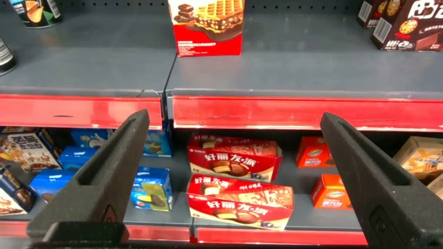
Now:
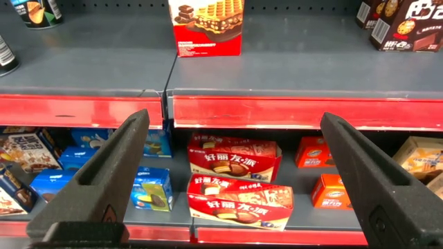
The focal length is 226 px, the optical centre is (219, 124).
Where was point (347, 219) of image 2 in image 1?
[347, 219]
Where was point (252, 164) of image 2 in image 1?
[252, 164]
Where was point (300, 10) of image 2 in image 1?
[300, 9]
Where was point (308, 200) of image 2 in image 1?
[308, 200]
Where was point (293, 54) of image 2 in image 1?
[293, 53]
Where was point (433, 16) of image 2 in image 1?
[436, 16]
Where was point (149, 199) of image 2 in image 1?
[149, 199]
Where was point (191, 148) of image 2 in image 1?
[191, 148]
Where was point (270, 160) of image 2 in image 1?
[270, 160]
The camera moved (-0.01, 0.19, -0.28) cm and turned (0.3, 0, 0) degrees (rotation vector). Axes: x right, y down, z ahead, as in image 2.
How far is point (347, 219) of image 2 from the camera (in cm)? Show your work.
Same point in image 1: (347, 219)
Lens distortion: small
Without the rotation = (347, 219) rotated by (-0.3, 0, 0) degrees = (347, 220)
Disparity in y = 220 - 219 = 1 px, too small to triangulate
Depth ≈ 55.8 cm
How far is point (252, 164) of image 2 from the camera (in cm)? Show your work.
Same point in image 1: (252, 164)
Lens distortion: small
Without the rotation = (252, 164) rotated by (-0.3, 0, 0) degrees = (252, 165)
Disparity in y = 165 - 164 = 1 px, too small to triangulate
Depth ≈ 59.8 cm
